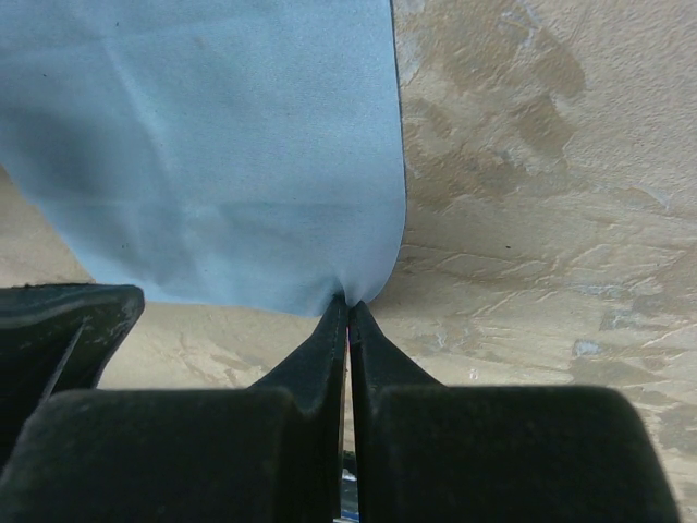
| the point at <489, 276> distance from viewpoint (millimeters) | 127 |
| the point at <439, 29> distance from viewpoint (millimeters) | 86 |
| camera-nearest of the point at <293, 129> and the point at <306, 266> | point at <293, 129> |
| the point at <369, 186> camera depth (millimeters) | 114 |
